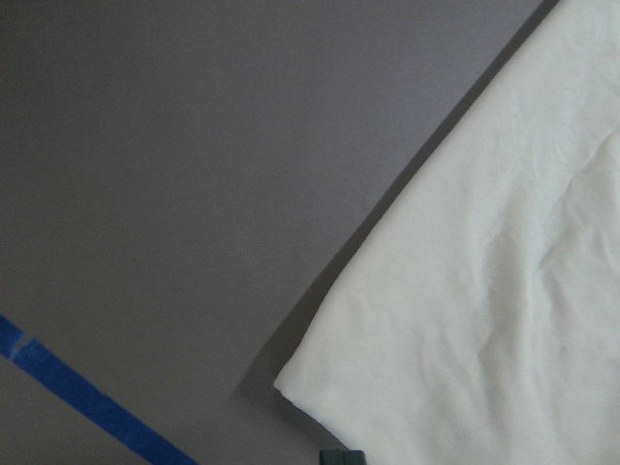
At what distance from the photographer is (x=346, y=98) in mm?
193

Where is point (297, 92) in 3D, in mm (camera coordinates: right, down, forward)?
(-5, -59, 185)

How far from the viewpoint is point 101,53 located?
15.9 cm

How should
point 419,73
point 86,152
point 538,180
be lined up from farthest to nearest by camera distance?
point 538,180, point 419,73, point 86,152

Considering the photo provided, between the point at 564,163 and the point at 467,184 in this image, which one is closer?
the point at 467,184

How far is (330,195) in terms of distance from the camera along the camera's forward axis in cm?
19.3

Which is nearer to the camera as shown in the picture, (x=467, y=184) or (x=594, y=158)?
(x=467, y=184)

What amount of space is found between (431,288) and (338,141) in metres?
0.080

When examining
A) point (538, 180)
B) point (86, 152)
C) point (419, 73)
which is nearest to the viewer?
point (86, 152)

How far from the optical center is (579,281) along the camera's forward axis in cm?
23.0

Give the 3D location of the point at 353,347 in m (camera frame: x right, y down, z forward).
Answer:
(0.019, 0.049, 0.198)

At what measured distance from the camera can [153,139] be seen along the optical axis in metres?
0.167

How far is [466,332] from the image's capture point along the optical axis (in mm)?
213

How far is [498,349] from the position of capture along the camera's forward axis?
21.4 centimetres

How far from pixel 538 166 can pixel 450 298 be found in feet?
0.280

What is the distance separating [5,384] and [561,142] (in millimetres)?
272

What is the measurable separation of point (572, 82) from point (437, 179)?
0.100m

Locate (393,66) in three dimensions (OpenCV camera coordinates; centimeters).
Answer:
(3.7, -7.5, 20.0)

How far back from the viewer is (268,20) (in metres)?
0.179

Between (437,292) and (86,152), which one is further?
(437,292)

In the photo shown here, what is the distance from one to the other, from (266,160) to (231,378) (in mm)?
90

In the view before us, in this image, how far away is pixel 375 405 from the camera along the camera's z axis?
0.202 m

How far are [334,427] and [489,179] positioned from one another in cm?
13.7
